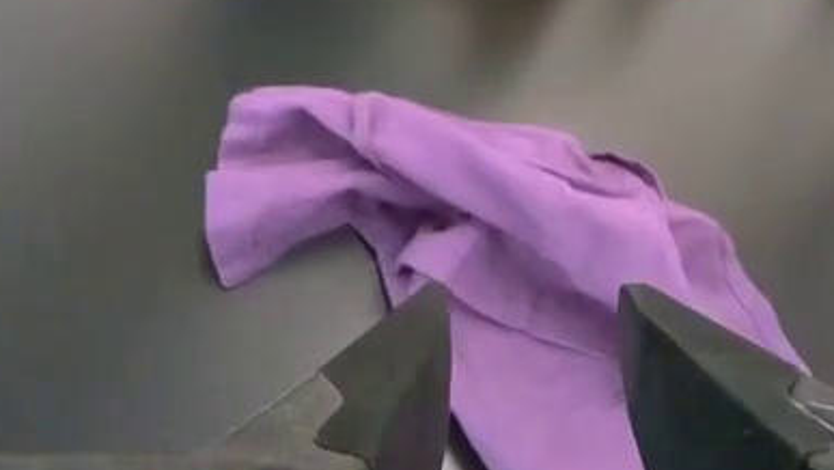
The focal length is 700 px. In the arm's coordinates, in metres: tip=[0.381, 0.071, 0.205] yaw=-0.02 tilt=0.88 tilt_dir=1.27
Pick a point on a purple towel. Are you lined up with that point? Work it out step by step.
Purple towel: pixel (490, 236)
Spot straight below the gripper: (339, 464)
Gap right in the image ≈ 0.055 m
Gap up in the image ≈ 0.096 m
Image right, in the arm's axes = (cos(yaw), sin(yaw)) = (cos(-0.02), sin(-0.02)) = (1.000, -0.020)
Image up, in the arm's axes = (-sin(yaw), cos(yaw)) = (0.020, 1.000)
Move = gap right · image right + gap up · image up = 0.055 · (1.000, -0.020) + 0.096 · (0.020, 1.000) = (0.057, 0.095) m
New position = tip + move = (0.381, 0.071) + (0.057, 0.095) = (0.438, 0.166) m
Distance to move = √(0.057² + 0.095²) = 0.111 m
Lined up (within 0.02 m)? 0.111 ≥ 0.02, so no
